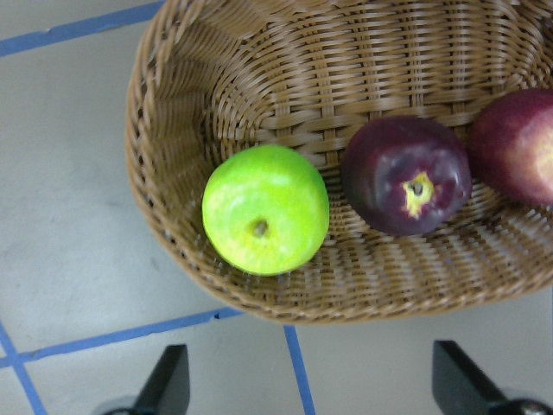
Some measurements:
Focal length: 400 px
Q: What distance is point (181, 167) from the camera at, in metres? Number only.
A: 0.266
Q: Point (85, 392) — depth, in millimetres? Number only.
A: 355
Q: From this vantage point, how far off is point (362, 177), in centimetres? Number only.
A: 23.6
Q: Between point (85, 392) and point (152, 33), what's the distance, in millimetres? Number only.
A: 315
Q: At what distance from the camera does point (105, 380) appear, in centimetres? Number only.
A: 35.2
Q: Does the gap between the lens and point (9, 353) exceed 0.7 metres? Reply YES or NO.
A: NO.
